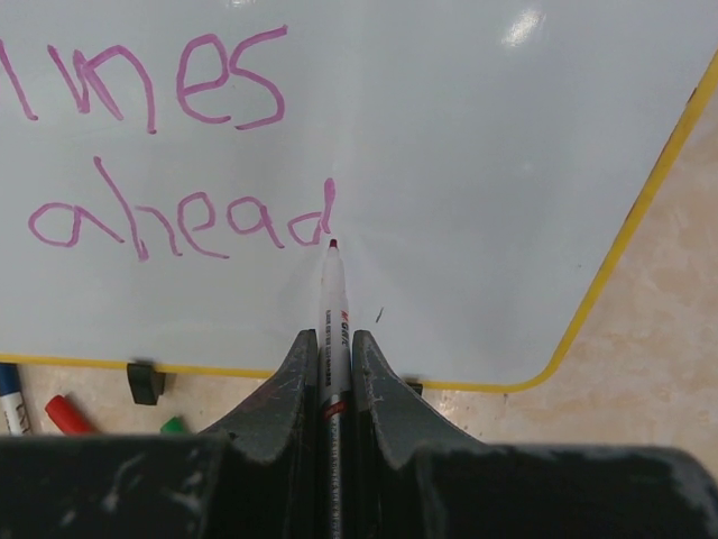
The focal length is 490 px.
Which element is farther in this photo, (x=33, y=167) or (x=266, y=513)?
(x=33, y=167)

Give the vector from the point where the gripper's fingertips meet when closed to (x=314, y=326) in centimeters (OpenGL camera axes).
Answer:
(-1.7, -0.7, -9.7)

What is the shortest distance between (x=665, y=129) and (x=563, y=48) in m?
0.053

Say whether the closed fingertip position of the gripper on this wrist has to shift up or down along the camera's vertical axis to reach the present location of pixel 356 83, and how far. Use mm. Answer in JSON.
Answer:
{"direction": "up", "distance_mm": 85}

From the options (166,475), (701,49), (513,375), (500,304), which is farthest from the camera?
(513,375)

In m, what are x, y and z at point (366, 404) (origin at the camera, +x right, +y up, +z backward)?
(0.001, -0.024, -0.086)

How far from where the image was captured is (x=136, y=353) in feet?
0.846

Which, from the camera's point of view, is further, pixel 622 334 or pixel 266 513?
pixel 622 334

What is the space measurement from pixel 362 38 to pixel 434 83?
2.8 cm

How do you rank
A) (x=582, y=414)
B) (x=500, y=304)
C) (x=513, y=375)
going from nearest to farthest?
(x=500, y=304) < (x=513, y=375) < (x=582, y=414)

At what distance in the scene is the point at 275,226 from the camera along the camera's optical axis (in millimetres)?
207

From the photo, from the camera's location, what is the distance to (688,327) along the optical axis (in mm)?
313

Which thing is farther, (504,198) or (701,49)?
(504,198)

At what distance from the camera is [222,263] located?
22.1 cm

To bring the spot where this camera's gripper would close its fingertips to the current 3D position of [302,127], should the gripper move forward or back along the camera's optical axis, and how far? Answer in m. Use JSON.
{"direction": "forward", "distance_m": 0.029}

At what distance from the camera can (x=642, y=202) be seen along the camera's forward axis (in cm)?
19.7

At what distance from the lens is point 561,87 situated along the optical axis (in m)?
0.164

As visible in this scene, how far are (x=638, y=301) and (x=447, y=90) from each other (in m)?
0.226

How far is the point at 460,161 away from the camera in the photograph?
0.604 ft

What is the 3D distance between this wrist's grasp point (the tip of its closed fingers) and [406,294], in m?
0.087

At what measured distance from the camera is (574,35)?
15.3cm

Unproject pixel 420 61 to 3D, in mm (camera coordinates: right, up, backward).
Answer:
(20, 69, -161)

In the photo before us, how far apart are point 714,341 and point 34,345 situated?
0.409 meters

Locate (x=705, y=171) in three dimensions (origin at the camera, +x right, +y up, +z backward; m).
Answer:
(0.231, 0.065, -0.323)

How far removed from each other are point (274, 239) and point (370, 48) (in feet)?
0.293

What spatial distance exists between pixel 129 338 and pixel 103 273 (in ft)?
0.142

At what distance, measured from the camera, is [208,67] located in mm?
166
